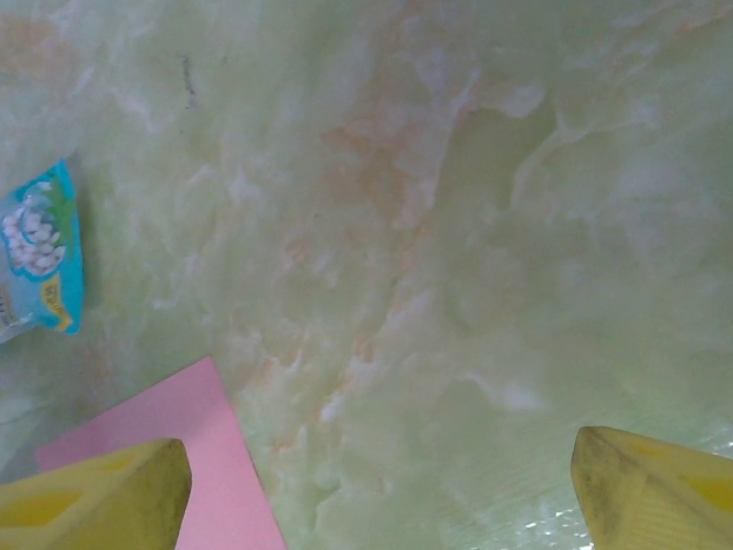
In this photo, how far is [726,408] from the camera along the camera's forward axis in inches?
4.81

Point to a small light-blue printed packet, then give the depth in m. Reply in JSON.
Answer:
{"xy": [32, 257], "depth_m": 0.250}

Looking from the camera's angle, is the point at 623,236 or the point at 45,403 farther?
the point at 45,403

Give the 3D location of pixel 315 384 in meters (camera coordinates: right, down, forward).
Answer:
(-0.021, 0.045, 0.189)

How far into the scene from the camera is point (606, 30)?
0.128m

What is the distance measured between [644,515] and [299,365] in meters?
0.141

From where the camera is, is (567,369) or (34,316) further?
(34,316)

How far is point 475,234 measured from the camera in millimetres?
151

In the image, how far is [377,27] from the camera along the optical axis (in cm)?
16.2

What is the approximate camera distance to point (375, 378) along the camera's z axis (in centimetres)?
17.5

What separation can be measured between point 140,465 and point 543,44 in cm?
14.9

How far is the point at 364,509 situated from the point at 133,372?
0.485 ft

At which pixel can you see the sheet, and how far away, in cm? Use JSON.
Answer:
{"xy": [222, 463], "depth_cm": 22.1}

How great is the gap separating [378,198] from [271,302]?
2.62 inches

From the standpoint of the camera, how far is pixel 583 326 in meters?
0.138

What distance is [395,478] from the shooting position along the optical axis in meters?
0.175

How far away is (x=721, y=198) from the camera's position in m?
0.119

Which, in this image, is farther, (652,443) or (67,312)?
(67,312)

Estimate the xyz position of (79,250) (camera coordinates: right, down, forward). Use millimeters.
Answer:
(-150, -13, 239)
